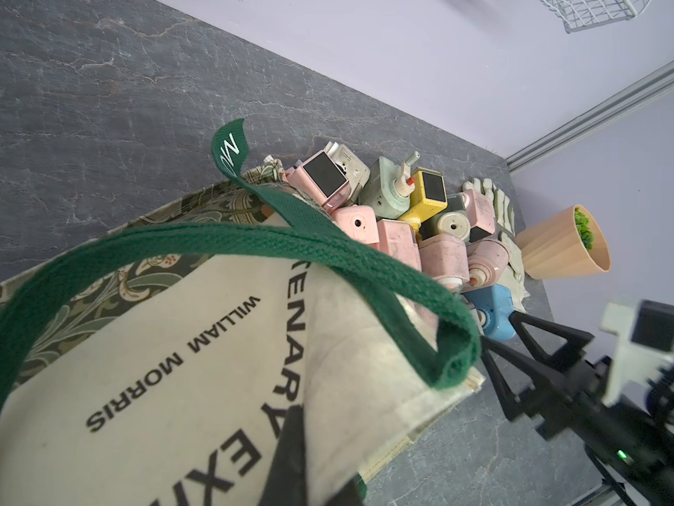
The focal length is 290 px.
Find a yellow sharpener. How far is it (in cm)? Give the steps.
Location: (430, 188)
Endpoints: (410, 197), (445, 208)
Apparent span = √((445 − 410)² + (208 − 197)²) = 37 px
Physical span ≈ 5.3 cm
Depth = focal length × physical span / apparent span = 290 × 5.3 / 37 = 41.5 cm
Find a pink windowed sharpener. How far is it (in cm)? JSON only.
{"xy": [398, 244], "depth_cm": 37.7}
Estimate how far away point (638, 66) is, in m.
0.578
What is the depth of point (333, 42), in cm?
48.2
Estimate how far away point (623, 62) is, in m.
0.567
